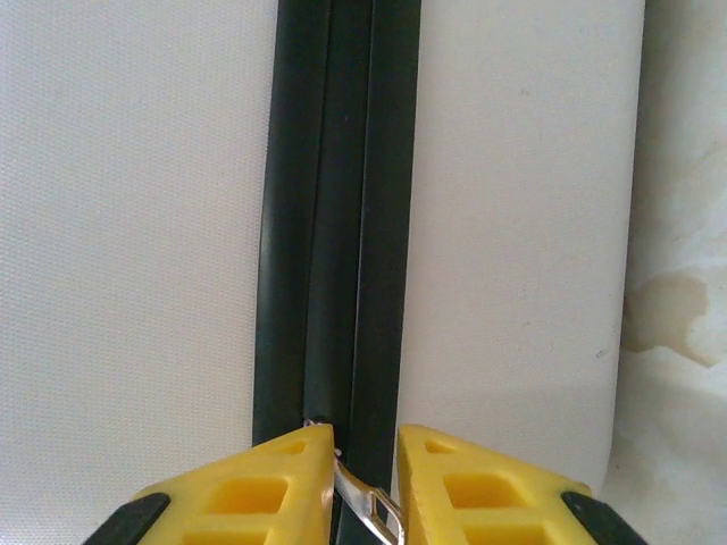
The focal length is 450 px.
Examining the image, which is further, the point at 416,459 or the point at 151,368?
the point at 151,368

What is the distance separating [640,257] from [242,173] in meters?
0.14

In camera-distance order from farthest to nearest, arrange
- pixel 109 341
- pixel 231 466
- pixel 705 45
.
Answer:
pixel 705 45, pixel 109 341, pixel 231 466

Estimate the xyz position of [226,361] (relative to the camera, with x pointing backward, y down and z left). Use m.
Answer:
(-0.102, 0.019, 0.031)

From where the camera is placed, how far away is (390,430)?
0.10 meters

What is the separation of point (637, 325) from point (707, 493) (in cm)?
5.3

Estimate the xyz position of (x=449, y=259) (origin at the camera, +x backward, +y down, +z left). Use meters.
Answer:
(-0.121, -0.005, -0.023)

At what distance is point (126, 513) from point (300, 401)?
4.3 centimetres

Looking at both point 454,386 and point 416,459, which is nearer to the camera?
point 416,459

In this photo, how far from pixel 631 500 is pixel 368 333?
4.52 inches

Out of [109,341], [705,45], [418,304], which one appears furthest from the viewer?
[705,45]

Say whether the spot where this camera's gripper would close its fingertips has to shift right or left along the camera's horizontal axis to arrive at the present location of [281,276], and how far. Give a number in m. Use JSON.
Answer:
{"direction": "left", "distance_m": 0.019}

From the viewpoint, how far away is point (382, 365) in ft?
0.33

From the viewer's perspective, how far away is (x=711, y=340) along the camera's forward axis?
12.5 centimetres

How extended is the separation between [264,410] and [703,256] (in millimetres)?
132

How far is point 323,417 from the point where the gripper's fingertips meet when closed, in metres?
0.01

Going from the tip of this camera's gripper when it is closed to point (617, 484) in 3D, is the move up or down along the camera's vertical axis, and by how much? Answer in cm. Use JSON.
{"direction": "down", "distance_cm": 3.6}

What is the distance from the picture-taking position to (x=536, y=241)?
0.418ft

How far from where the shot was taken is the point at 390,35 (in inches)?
3.94

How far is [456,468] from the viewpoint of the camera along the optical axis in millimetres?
71

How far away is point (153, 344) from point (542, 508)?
0.272ft

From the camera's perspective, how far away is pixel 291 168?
96 mm

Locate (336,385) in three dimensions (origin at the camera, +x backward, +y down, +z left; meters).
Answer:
(-0.098, 0.024, 0.006)

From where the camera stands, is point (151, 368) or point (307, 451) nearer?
point (307, 451)

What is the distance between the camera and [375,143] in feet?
0.33

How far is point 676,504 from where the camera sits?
130 mm

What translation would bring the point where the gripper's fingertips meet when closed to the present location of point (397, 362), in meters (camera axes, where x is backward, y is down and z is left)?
(-0.008, -0.016, -0.007)
